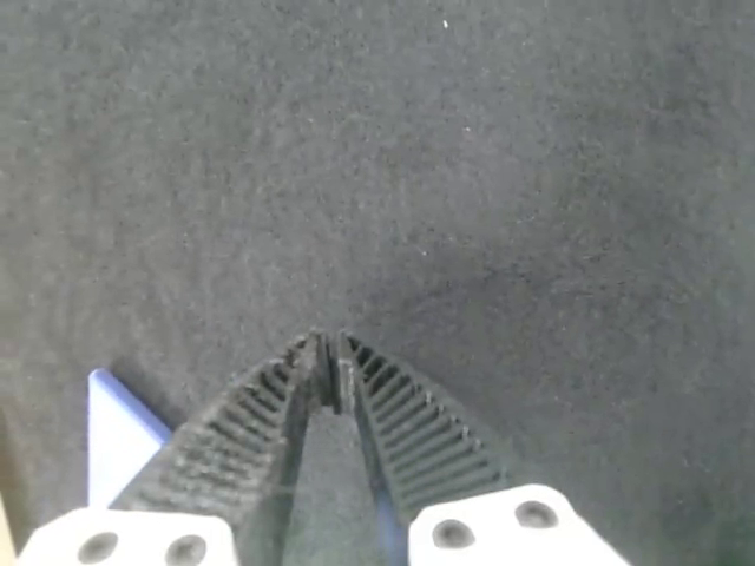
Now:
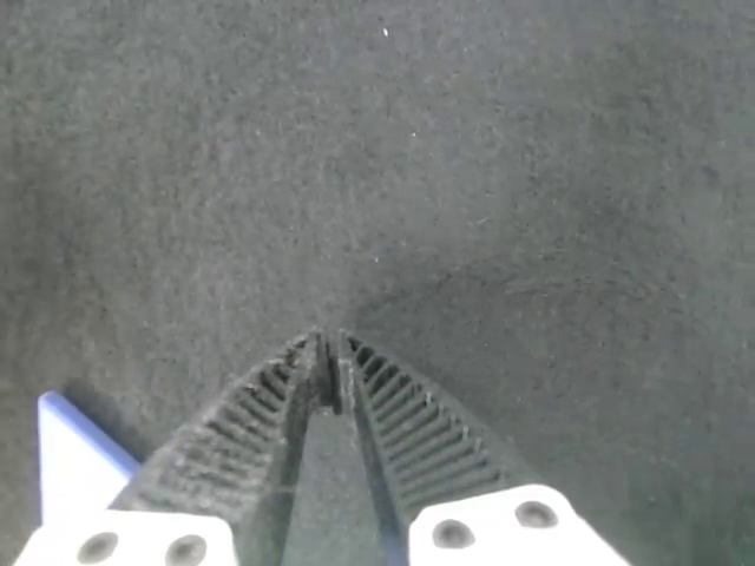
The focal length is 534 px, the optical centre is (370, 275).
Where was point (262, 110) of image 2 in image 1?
[316, 97]
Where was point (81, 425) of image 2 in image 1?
[129, 402]
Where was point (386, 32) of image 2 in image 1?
[445, 23]
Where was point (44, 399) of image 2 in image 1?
[94, 376]
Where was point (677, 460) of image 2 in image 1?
[709, 465]
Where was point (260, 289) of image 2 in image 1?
[306, 277]
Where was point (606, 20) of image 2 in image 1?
[668, 21]
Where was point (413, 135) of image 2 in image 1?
[467, 129]
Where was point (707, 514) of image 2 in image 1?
[733, 518]
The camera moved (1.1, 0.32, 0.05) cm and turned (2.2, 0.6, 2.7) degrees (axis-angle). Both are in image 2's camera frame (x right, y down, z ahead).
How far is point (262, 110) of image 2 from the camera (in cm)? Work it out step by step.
In image 1: (316, 97)
Lens distortion: small
Without the rotation = (316, 97) rotated by (-2.2, -0.6, -2.7) degrees = (303, 122)
Parallax in x = 303 − 262 = 41 px
Pixels from centre = 303 − 370 = -67 px
Depth = (focal length × move right − pixels from centre × move ahead) / parallax = (534 × 1.1 − (-67) × 0.05) / 41 = (587.4 − (-3.35)) / 41 = 590.75 / 41 = 14.4 cm
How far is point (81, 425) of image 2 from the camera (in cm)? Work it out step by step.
In image 1: (129, 402)
Lens distortion: small
Without the rotation = (129, 402) rotated by (-2.2, -0.6, -2.7) degrees = (127, 436)
Parallax in x = 127 − 81 = 46 px
Pixels from centre = 127 − 370 = -243 px
Depth = (focal length × move right − pixels from centre × move ahead) / parallax = (534 × 1.1 − (-243) × 0.05) / 46 = (587.4 − (-12.15)) / 46 = 599.55 / 46 = 13.0 cm
